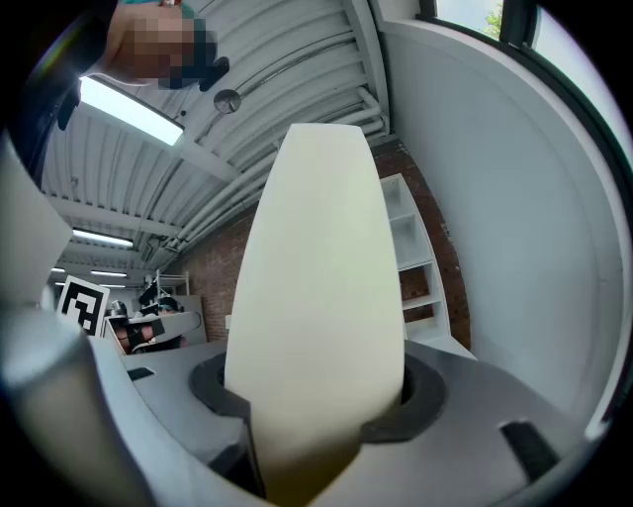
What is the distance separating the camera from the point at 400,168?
4.177 feet

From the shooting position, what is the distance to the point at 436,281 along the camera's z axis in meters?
0.788

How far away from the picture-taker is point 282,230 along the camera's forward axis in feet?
0.226

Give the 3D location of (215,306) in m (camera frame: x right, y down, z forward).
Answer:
(-1.577, 0.813, 1.979)

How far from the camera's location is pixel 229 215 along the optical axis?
208.9cm

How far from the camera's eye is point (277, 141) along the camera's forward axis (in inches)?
47.52

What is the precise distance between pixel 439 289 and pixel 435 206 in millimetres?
790

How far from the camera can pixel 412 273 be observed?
108.9 centimetres

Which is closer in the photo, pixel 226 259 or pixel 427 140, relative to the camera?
pixel 427 140

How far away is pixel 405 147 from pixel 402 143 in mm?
67

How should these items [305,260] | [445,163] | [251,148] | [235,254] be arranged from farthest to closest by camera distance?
[235,254] > [251,148] > [445,163] > [305,260]

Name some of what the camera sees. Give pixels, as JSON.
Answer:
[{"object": "slab", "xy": [318, 297]}]

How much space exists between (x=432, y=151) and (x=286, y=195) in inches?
57.25

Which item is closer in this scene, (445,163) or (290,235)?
(290,235)

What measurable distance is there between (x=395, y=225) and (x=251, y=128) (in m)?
1.724

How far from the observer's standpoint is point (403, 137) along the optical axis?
121.0 cm

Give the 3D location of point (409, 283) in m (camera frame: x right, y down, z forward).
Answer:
(0.750, 0.242, 1.086)

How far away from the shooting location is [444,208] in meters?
1.011
